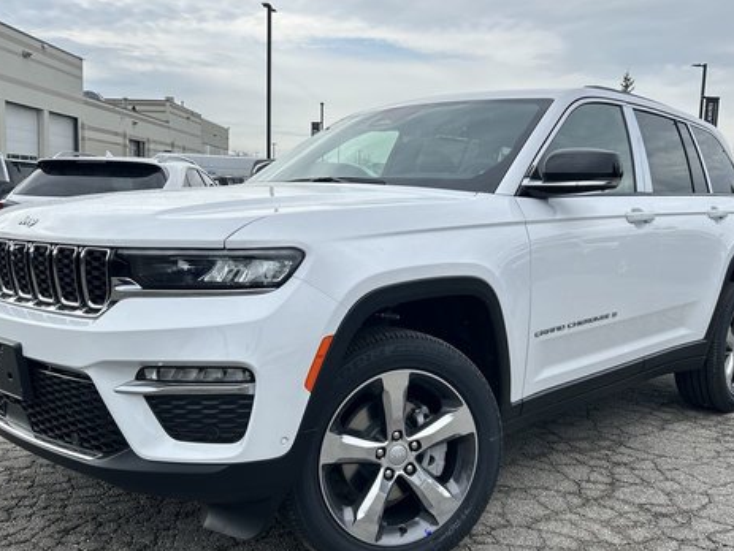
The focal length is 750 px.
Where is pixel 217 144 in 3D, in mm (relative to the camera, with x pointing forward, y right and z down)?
(70556, -14011, -12291)

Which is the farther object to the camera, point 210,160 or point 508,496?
point 210,160

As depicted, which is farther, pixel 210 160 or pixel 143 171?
pixel 210 160

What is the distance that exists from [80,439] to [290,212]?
98cm

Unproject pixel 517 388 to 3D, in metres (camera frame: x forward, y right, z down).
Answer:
(3.04, 0.61, 0.46)

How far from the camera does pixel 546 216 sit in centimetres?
311

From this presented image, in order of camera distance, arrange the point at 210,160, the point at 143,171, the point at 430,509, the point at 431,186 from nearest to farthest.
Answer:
the point at 430,509
the point at 431,186
the point at 143,171
the point at 210,160

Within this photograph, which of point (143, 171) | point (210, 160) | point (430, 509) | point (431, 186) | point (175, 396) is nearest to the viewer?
point (175, 396)

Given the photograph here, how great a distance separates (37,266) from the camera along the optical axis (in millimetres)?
2493

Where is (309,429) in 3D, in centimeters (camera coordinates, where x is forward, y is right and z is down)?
(230, -17, 47)

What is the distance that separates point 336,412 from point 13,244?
4.23 ft

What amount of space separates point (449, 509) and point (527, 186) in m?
1.31

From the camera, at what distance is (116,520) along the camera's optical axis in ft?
9.77

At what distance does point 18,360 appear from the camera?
2434 mm

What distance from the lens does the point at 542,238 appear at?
3.07 metres

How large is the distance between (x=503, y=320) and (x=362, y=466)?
0.78m

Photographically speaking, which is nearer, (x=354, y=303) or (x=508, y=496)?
(x=354, y=303)

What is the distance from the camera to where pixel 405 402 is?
2.58 meters

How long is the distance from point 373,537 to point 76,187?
549 centimetres

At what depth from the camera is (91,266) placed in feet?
7.57

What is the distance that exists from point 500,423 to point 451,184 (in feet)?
3.25

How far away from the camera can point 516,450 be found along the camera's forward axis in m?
3.92

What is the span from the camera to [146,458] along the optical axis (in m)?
2.19
